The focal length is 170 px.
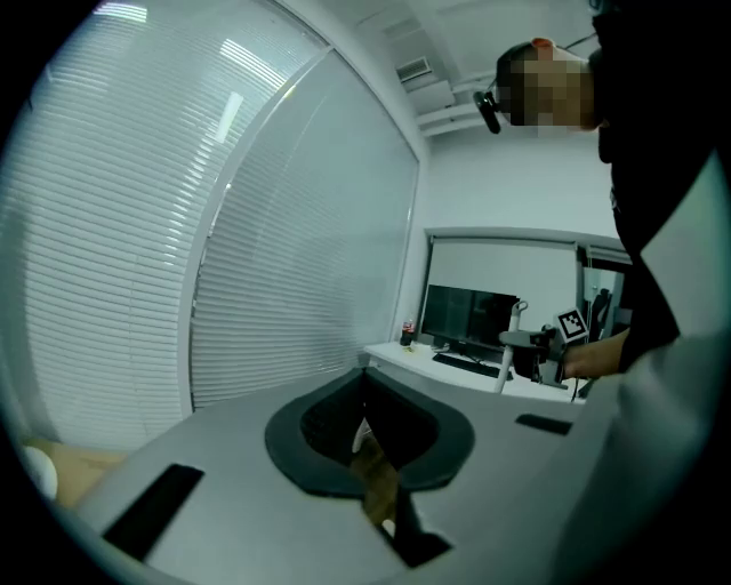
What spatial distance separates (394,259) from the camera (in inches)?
45.74

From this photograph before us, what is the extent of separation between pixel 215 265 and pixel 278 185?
0.338m

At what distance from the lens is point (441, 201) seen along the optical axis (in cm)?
141.5

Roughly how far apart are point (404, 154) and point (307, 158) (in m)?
0.955

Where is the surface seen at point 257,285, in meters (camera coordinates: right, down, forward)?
(-0.348, -0.012, 0.516)

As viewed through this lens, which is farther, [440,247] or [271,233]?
[440,247]

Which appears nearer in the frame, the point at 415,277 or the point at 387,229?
the point at 387,229

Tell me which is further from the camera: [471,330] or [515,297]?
[471,330]

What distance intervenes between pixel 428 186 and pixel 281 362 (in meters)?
1.866

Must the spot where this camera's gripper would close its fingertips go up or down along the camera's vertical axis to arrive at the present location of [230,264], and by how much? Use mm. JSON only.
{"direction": "up", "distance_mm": 127}

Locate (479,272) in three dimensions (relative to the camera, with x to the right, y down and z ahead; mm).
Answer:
(963, -135, 1267)

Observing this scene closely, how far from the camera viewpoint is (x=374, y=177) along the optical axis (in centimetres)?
89.5

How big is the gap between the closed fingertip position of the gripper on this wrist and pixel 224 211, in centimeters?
57.7

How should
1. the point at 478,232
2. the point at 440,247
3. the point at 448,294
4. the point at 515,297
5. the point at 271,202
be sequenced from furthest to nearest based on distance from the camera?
the point at 440,247
the point at 478,232
the point at 448,294
the point at 515,297
the point at 271,202

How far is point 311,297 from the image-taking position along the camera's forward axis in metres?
0.693

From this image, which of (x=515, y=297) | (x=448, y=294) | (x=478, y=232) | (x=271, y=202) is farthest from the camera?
(x=478, y=232)

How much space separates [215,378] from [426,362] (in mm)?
933

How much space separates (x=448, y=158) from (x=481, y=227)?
0.903 m

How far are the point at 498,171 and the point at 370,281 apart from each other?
153.3 cm

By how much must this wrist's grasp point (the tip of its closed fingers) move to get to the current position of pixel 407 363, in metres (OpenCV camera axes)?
(0.210, 0.318, 0.685)

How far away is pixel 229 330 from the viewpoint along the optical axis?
45.4cm

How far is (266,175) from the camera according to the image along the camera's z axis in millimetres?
473

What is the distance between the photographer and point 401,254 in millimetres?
1228

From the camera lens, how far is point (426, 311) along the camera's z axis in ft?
3.964

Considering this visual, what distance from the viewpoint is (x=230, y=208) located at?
410mm

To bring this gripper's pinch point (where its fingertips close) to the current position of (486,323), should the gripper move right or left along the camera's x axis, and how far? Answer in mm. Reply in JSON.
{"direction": "right", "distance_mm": 765}

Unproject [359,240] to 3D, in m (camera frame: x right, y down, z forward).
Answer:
(-0.020, -0.251, 0.871)
